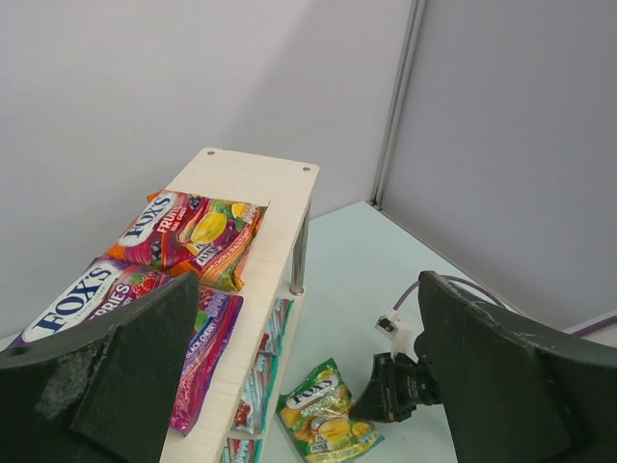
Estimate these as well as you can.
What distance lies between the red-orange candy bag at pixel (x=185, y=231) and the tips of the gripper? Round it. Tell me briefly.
29 cm in a straight line.
